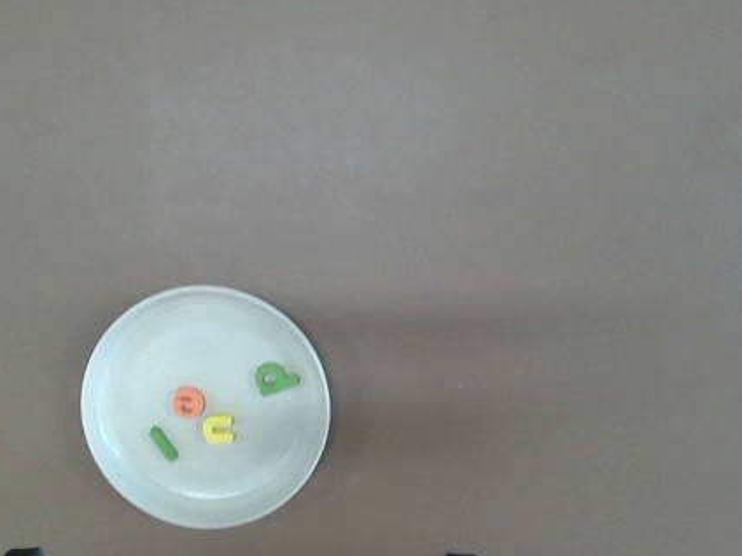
the plate real width ... 20 centimeters
